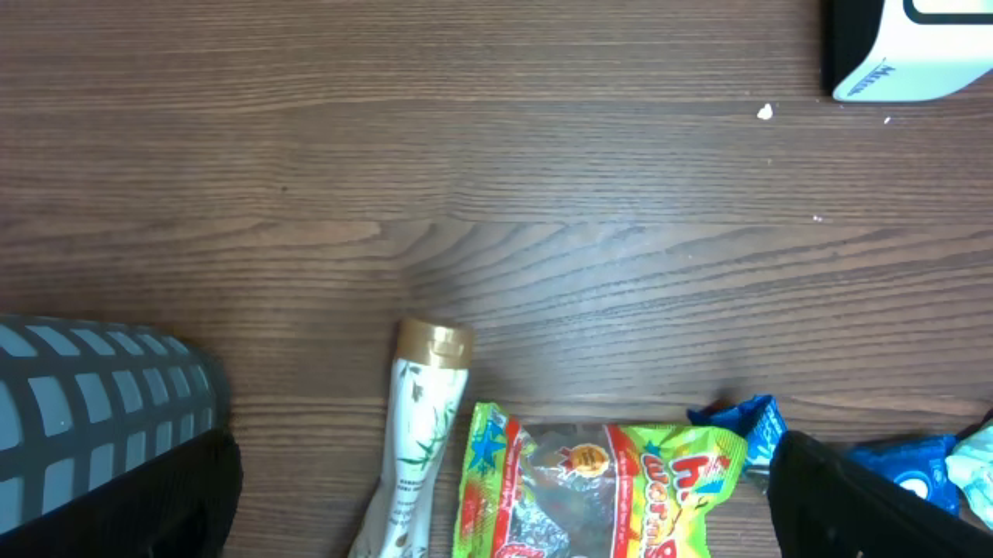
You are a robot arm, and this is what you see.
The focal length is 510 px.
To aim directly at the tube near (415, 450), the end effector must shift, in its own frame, down.
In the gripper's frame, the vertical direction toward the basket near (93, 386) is down.
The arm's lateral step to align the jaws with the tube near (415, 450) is 4.9 cm left.
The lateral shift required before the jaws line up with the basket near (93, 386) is 17.1 cm left.
